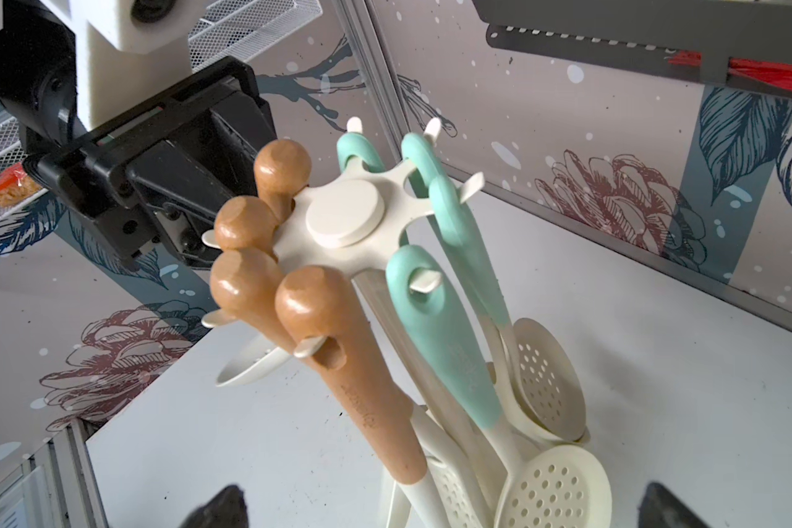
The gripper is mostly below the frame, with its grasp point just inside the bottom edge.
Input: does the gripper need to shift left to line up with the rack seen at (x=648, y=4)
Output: no
